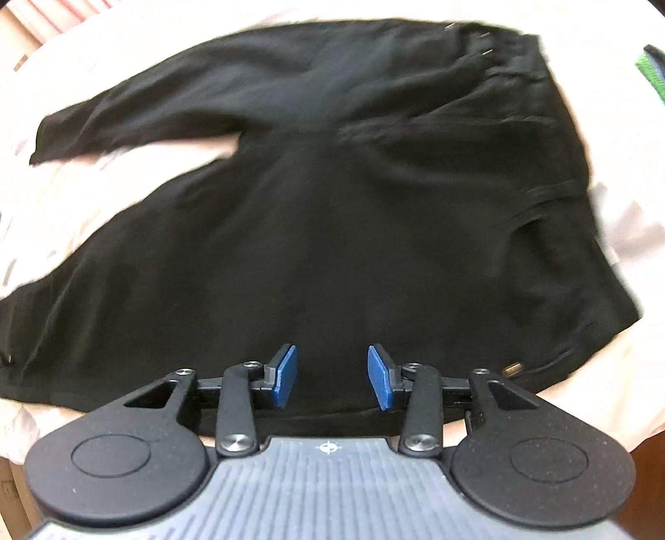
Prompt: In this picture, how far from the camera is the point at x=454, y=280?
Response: about 0.179 meters

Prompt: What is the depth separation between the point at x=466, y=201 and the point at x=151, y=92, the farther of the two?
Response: about 0.126 meters

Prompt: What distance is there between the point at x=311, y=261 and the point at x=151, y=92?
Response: about 0.365 meters

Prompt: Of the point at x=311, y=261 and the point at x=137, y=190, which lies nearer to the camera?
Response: the point at x=311, y=261

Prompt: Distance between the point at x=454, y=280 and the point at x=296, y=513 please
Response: about 0.165 meters

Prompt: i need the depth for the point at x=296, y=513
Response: about 0.040 meters

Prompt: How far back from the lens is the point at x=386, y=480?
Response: about 0.048 meters

